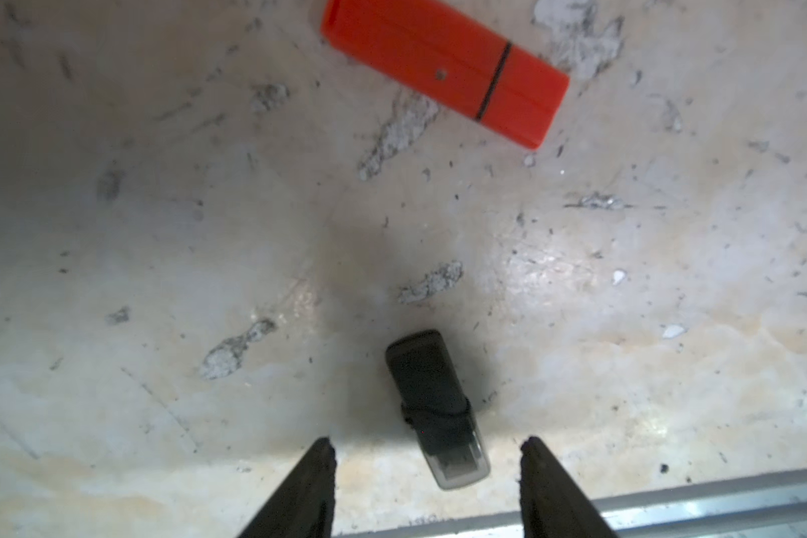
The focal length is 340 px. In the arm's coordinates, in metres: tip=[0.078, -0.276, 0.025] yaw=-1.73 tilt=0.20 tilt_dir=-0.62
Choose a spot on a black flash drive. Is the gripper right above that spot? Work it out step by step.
Black flash drive: at (426, 378)
Where the gripper would land: (433, 423)
Error right in the picture ≈ -0.001 m
Error up in the picture ≈ 0.015 m
Picture right, in the arm's axes = (cos(yaw), sin(yaw)) = (cos(-1.73), sin(-1.73)) = (-0.159, -0.987)
Picture up, in the arm's axes = (-sin(yaw), cos(yaw)) = (0.987, -0.159)
Move = error right * picture right + error up * picture up = -0.001 * (-0.159, -0.987) + 0.015 * (0.987, -0.159) = (0.015, -0.001) m
Goal = tip + move = (0.078, -0.276) + (0.015, -0.001) = (0.093, -0.277) m
Distance to move = sqrt(0.015^2 + (-0.001)^2) = 0.015 m
Lined up (within 0.02 m)? 0.015 < 0.02, so yes
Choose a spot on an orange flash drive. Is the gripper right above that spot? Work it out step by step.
Orange flash drive: at (445, 54)
Where the gripper would land: (433, 423)
Error right in the picture ≈ 0.003 m
Error up in the picture ≈ 0.095 m
Picture right, in the arm's axes = (cos(yaw), sin(yaw)) = (cos(-1.73), sin(-1.73)) = (-0.159, -0.987)
Picture up, in the arm's axes = (-sin(yaw), cos(yaw)) = (0.987, -0.159)
Move = error right * picture right + error up * picture up = 0.003 * (-0.159, -0.987) + 0.095 * (0.987, -0.159) = (0.093, -0.018) m
Goal = tip + move = (0.078, -0.276) + (0.093, -0.018) = (0.171, -0.294) m
Distance to move = sqrt(0.093^2 + (-0.018)^2) = 0.095 m
Lined up (within 0.02 m)? 0.095 >= 0.02, so no
